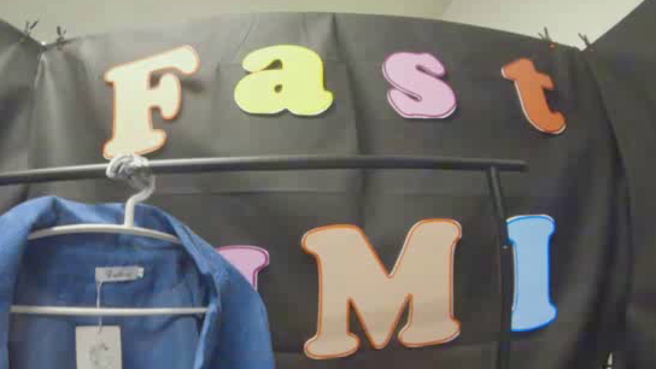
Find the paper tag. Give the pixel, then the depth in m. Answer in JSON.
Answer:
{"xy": [99, 361], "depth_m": 0.300}

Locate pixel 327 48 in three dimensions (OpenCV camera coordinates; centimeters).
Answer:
(2.0, -43.7, 105.0)

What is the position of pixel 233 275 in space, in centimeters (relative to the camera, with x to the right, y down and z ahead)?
(-11.6, 13.0, 46.0)

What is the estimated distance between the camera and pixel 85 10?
1688 millimetres

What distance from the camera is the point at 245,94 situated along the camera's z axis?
951 millimetres

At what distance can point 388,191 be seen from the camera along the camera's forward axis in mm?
876

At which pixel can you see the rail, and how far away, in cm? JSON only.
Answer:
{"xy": [215, 165], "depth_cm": 43.0}

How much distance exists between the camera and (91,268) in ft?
1.06

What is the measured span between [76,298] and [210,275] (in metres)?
0.15

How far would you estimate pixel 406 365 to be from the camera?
2.494 ft

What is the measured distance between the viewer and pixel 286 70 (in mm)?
992

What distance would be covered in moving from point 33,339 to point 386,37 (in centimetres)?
117.0

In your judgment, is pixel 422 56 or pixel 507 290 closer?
pixel 507 290

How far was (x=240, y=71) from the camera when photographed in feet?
3.23

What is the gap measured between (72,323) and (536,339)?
38.09 inches

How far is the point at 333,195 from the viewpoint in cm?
85.6

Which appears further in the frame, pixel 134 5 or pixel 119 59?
pixel 134 5

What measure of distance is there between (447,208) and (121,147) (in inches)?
31.64

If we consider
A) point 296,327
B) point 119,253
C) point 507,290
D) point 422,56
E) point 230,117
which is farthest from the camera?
point 422,56
